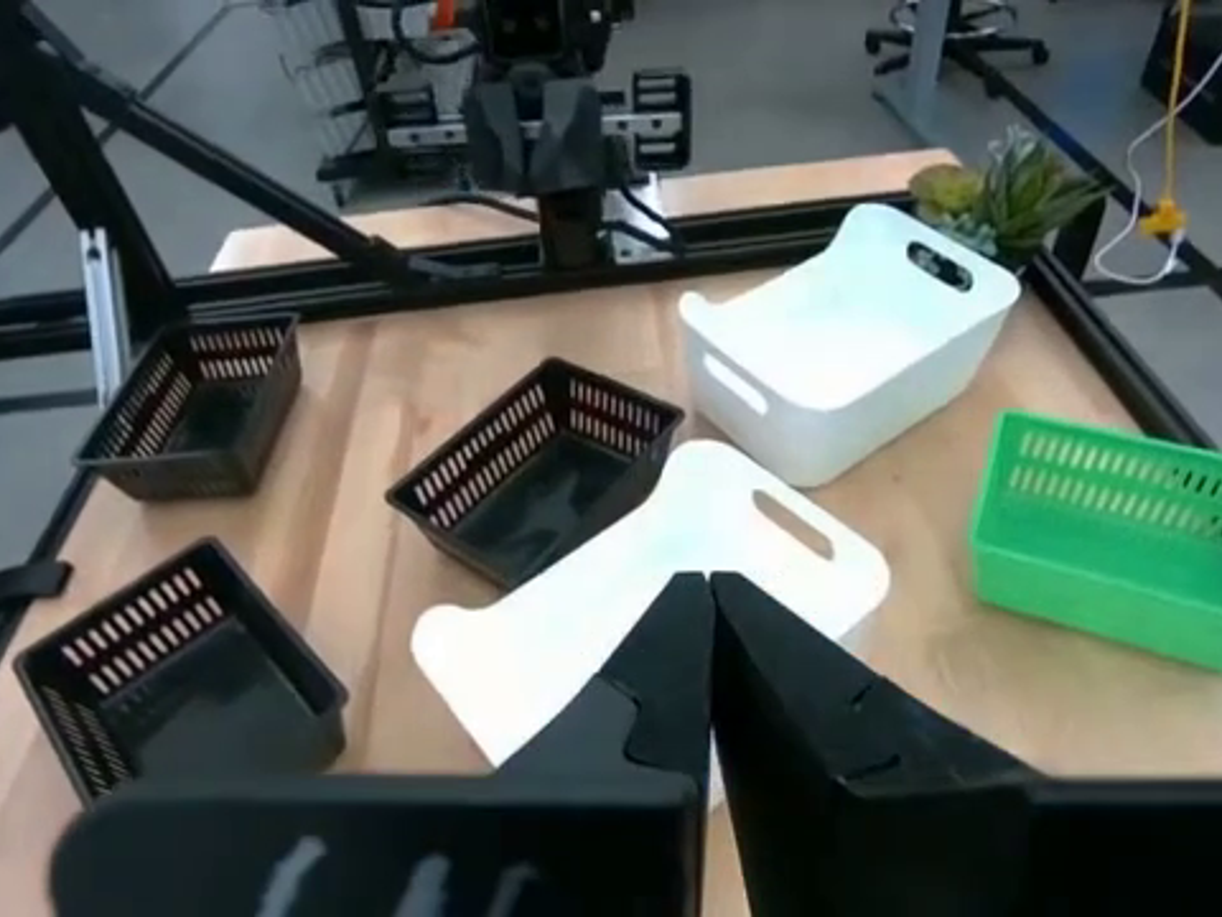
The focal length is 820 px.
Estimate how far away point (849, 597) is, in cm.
36.6
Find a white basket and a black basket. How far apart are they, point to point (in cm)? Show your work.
White basket: at (833, 355), depth: about 59.0 cm
Black basket: at (546, 469), depth: about 54.9 cm
Gap in the image plane: about 21.8 cm
Depth gap = 59.0 - 54.9 = 4.1 cm
Straight-line distance = sqrt(gap in the image plane^2 + depth gap^2) = sqrt(21.8^2 + 4.1^2) = 22.2 cm
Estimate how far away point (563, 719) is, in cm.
6.5
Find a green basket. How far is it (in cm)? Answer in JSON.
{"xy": [1139, 533], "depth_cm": 46.7}
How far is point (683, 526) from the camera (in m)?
0.447
